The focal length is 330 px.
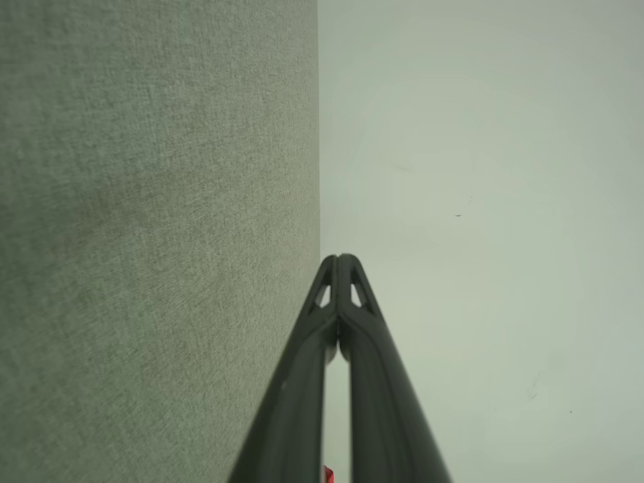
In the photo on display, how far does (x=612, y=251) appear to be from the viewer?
354mm

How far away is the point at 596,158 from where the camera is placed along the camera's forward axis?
330 mm

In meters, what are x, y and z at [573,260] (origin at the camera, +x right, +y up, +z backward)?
(0.293, -0.023, -0.368)

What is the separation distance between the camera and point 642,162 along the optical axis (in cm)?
32.8

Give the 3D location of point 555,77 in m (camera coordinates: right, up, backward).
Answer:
(0.243, 0.171, -0.322)

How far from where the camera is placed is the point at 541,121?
0.331m

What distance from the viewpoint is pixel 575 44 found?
0.317 metres

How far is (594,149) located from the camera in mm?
328

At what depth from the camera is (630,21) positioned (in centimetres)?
31.2

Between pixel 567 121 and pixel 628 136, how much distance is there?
0.220 ft

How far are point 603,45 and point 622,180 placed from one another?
143 mm

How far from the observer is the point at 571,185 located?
1.116 feet

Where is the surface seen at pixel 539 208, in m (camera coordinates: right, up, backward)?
(0.242, 0.037, -0.355)

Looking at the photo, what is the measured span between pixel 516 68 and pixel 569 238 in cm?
19.8

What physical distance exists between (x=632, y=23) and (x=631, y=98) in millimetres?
84

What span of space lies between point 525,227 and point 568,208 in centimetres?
4.8

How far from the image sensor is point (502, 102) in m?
0.335
